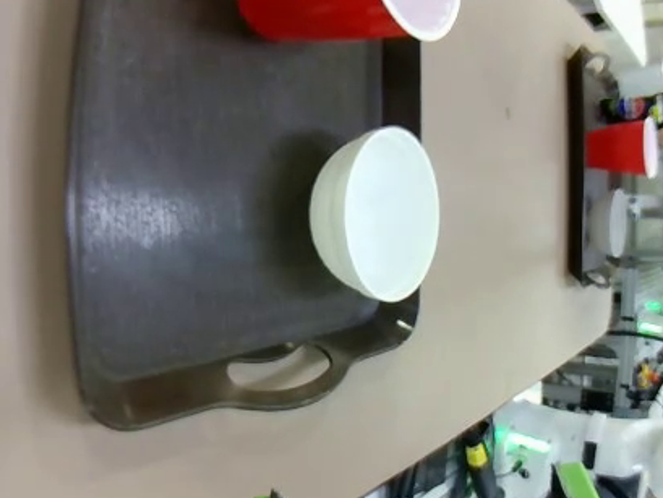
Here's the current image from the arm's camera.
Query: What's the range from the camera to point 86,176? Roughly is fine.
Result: 27 cm
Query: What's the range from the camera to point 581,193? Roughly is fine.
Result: 86 cm
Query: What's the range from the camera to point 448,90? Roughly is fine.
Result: 54 cm
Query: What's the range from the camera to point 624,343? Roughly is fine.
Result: 230 cm
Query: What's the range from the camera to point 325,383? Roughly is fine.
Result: 36 cm
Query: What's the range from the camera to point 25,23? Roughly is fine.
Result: 23 cm
